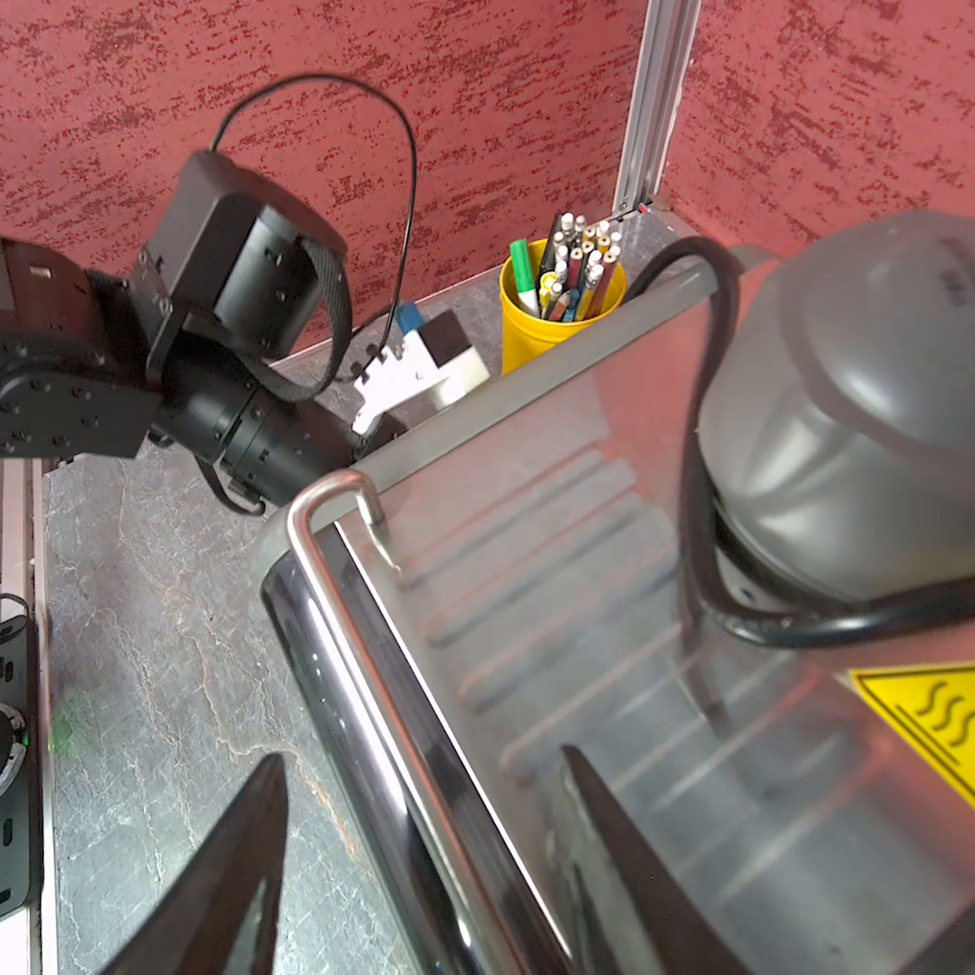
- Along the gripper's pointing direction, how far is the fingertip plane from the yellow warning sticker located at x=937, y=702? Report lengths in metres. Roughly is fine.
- Roughly 0.02 metres
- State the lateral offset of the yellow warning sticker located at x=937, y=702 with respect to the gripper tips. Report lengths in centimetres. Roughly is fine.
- 11 centimetres to the right
